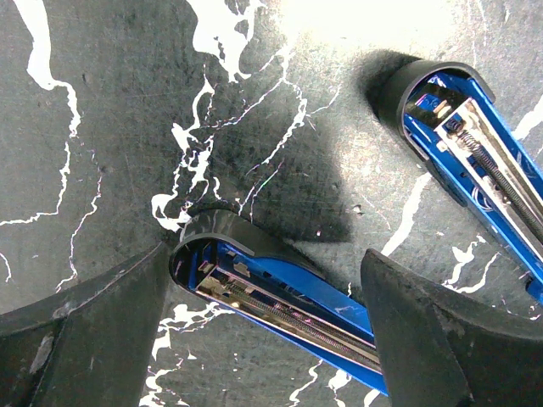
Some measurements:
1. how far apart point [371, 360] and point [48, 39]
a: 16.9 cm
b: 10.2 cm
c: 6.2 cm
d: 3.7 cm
a
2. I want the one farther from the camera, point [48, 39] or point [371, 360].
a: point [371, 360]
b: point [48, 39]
a
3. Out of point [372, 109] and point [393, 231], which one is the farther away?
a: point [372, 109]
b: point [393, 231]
b
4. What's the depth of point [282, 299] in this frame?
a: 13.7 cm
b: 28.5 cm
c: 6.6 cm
a
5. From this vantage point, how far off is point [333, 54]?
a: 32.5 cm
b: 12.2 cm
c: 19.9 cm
b
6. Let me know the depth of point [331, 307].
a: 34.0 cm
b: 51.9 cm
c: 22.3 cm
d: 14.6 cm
d
